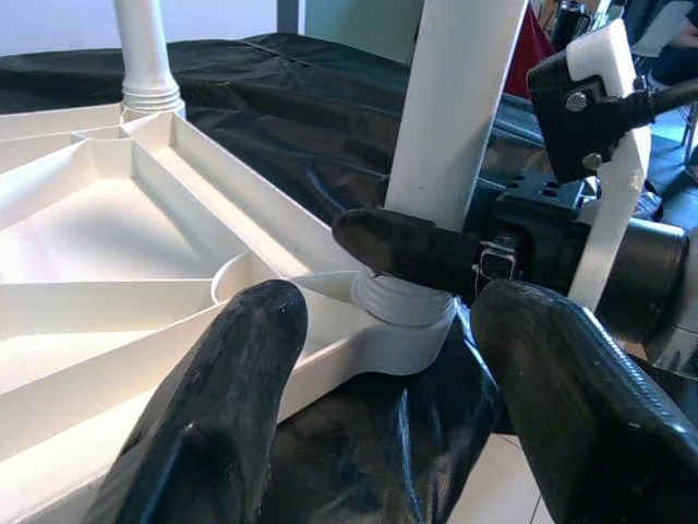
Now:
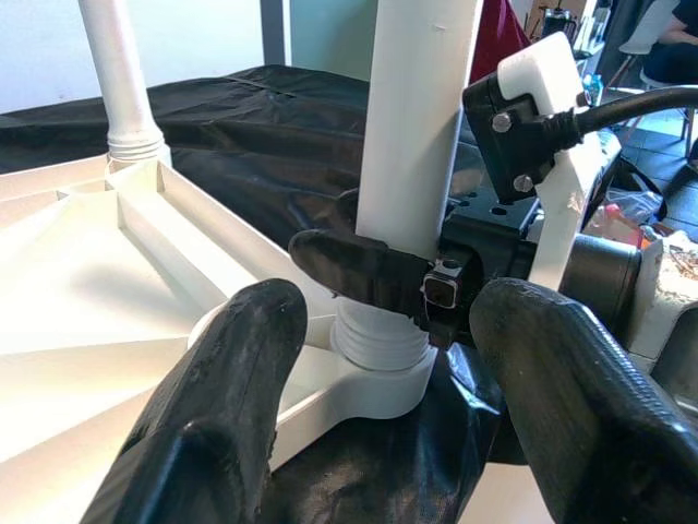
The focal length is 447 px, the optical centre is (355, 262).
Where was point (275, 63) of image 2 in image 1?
[288, 32]
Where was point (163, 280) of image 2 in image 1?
[177, 229]
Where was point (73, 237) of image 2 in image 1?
[85, 182]
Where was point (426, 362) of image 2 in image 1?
[446, 321]
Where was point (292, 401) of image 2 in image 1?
[310, 352]
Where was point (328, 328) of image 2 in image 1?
[349, 282]
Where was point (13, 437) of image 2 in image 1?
[30, 365]
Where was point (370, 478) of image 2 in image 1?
[381, 434]
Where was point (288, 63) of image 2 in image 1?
[301, 33]
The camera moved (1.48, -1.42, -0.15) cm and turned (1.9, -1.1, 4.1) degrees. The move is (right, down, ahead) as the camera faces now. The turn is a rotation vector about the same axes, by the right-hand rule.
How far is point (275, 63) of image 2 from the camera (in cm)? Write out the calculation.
Match in image 1: (288, 32)
Lens distortion: small
Corrected for the turn = (288, 32) rotated by (-1.9, 1.1, -4.1) degrees = (282, 56)
Parallax in x = 282 - 275 = 7 px, too small to triangulate
Estimated depth ≈ 88.7 cm
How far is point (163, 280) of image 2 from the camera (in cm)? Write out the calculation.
Match in image 1: (177, 229)
Lens distortion: small
Corrected for the turn = (177, 229) rotated by (-1.9, 1.1, -4.1) degrees = (186, 256)
Parallax in y = 256 - 280 = -24 px
Pixels from centre = 256 - 262 = -6 px
Depth = (focal length * move down - pixels from centre * move ahead) / parallax = (447 * (-1.42) - (-6) * (-0.15)) / (-24) = (-634.74 - 0.9) / (-24) = -635.64 / (-24) = 26.5 cm
